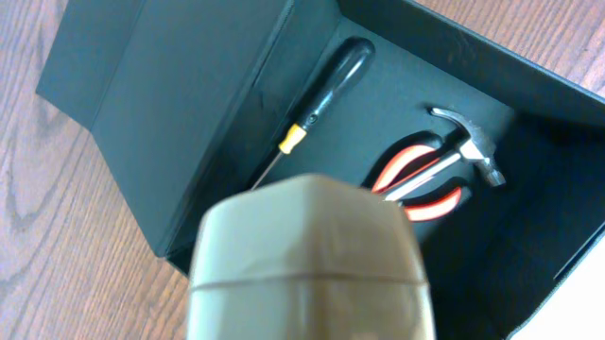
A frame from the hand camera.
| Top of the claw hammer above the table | 1.7 cm |
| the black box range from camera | 19.9 cm |
